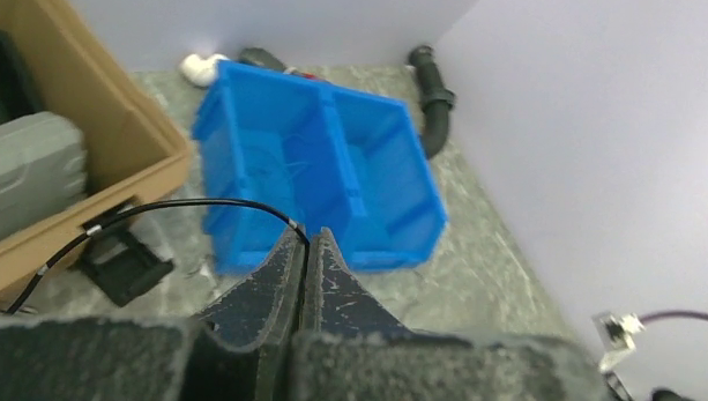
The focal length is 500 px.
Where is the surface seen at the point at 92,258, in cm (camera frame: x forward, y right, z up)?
(37.1, -19.9, -4.4)

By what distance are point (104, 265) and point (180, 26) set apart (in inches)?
14.80

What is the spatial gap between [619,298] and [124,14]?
0.89 metres

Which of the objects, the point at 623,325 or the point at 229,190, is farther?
the point at 623,325

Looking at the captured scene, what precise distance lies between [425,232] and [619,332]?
258mm

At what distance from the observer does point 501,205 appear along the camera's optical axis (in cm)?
100.7

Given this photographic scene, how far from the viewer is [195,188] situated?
0.61m

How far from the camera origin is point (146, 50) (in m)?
0.63

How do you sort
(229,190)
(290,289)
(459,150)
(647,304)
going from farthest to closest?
1. (459,150)
2. (647,304)
3. (229,190)
4. (290,289)

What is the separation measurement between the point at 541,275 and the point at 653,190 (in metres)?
0.25

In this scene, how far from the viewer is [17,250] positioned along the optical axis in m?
0.31

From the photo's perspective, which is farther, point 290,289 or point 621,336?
point 621,336

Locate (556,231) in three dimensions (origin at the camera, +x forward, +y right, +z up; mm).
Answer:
(945, 375, -57)

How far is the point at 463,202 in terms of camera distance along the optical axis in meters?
0.93

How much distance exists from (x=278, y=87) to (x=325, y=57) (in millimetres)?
259

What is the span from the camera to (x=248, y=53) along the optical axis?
72.4 centimetres

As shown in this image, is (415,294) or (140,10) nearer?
(140,10)

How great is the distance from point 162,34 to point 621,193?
761mm

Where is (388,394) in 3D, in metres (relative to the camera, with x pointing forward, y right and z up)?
(0.032, 0.002, -0.012)

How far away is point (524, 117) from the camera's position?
0.94 metres

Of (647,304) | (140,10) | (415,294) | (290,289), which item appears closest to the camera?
(290,289)

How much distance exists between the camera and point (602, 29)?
32.16 inches

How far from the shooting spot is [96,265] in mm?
374
